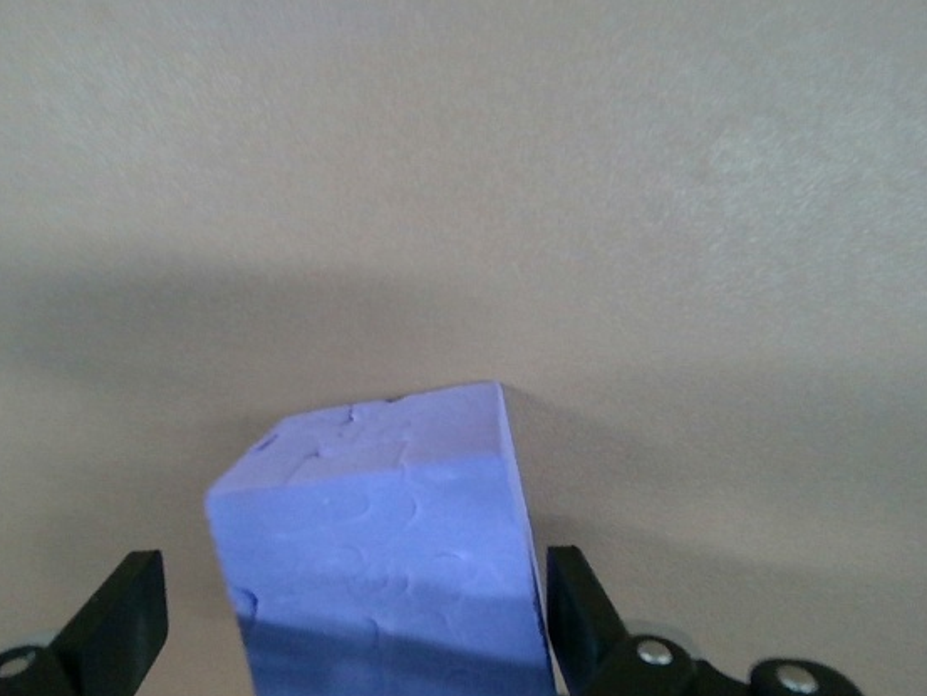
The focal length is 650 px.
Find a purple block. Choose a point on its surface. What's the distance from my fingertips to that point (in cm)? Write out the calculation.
Where the fingertips would meet: pixel (358, 557), depth: about 16.4 cm
Purple block: pixel (372, 532), depth: about 12.0 cm
Ahead = object depth - fingertip depth = 12.0 - 16.4 = -4.4 cm
Right of the fingertips: about 0.6 cm
Down from the fingertips: about -2.1 cm
Straight-line distance = sqrt(ahead^2 + right^2 + down^2) = sqrt((-4.4)^2 + 0.6^2 + (-2.1)^2) = 4.9 cm
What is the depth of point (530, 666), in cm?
12.0
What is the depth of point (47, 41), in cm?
17.8
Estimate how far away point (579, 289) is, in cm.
16.9
